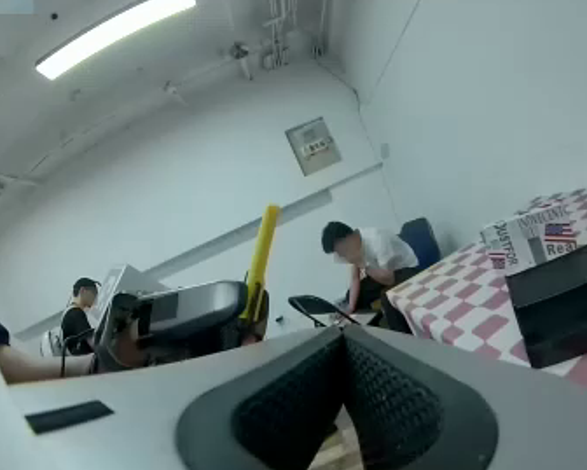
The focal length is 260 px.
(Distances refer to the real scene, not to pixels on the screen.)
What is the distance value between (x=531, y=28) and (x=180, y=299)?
4.773 ft

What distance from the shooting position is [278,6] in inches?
76.48

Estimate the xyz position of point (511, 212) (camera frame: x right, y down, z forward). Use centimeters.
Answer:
(134.7, -10.6, 130.3)

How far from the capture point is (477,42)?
0.93m

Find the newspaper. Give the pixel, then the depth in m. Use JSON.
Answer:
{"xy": [544, 226], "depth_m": 0.505}

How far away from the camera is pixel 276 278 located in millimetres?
2842

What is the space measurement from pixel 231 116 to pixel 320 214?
1.48 metres

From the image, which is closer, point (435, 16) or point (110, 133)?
point (435, 16)

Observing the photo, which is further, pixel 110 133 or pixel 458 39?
pixel 110 133

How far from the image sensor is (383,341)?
9.7 centimetres

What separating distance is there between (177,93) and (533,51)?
2957 millimetres

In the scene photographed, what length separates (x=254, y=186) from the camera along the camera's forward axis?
9.171 ft

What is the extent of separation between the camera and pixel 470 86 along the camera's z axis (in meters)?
1.14

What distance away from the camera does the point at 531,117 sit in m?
0.86

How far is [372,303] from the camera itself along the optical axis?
6.803ft

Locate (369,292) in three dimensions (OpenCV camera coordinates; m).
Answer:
(0.601, 0.478, 2.073)

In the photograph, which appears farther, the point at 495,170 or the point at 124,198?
the point at 124,198

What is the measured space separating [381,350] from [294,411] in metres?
0.04
